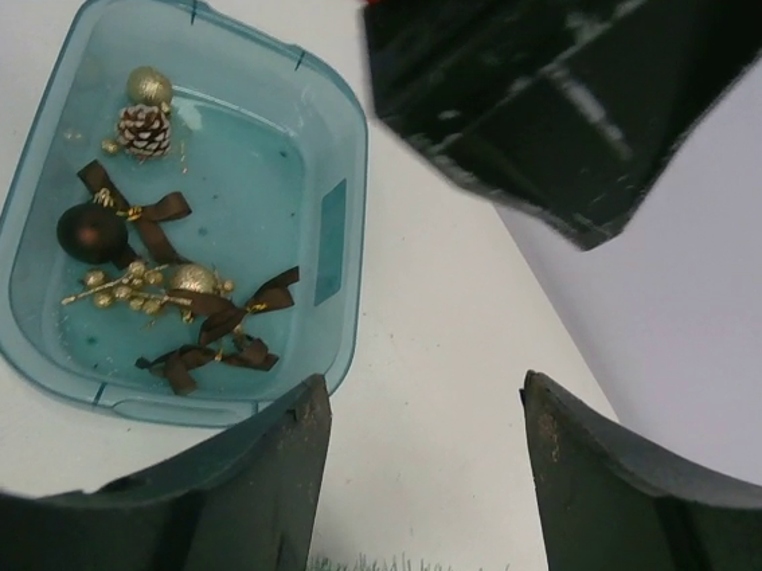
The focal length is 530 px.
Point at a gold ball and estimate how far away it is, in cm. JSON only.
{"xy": [148, 83], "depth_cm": 47.2}
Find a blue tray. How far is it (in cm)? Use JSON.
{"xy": [269, 195], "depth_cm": 53.6}
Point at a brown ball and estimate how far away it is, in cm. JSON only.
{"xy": [89, 234], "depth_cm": 39.5}
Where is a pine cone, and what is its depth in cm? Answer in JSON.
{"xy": [144, 125], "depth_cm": 44.8}
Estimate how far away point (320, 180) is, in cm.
55.4
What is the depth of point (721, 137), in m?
0.521
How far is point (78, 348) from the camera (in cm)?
40.3
